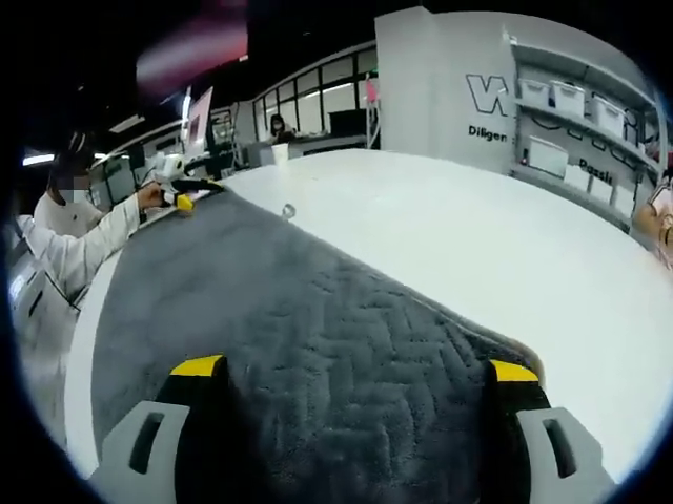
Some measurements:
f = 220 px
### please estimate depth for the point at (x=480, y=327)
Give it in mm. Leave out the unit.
141

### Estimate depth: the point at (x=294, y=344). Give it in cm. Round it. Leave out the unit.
14

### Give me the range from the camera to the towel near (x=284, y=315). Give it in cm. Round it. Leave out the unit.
16

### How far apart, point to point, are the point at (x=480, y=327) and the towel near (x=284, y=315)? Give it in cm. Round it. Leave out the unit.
15

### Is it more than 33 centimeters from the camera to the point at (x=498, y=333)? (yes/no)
No.

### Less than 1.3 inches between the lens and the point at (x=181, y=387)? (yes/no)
No.

